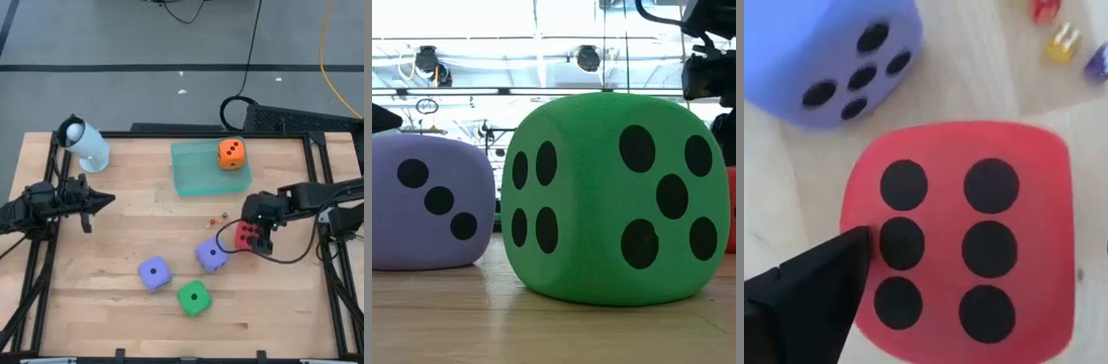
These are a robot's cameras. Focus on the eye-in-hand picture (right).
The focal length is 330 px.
How far is the red die located at (x=961, y=243) displaced sideways from the gripper fingers? Report lengths in inches. Number only. Count left as positive. 0.4
